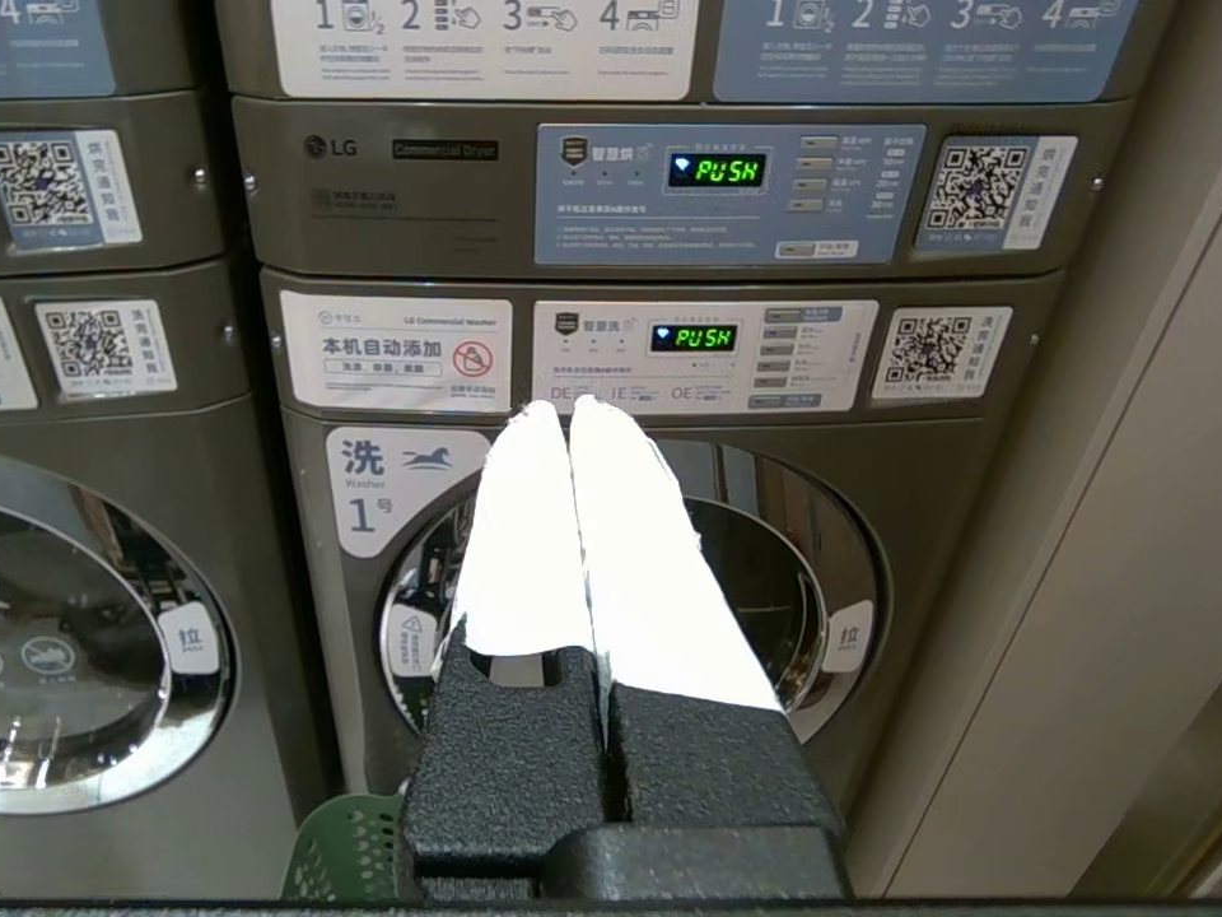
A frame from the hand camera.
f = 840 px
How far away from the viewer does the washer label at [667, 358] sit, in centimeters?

Its depth is about 68.8 centimeters.

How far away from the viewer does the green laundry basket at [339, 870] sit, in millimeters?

About 1072 millimeters from the camera.

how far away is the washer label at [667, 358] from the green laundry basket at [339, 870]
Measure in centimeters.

roughly 80.3 centimeters

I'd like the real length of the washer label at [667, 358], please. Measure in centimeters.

My estimate is 27.8 centimeters.

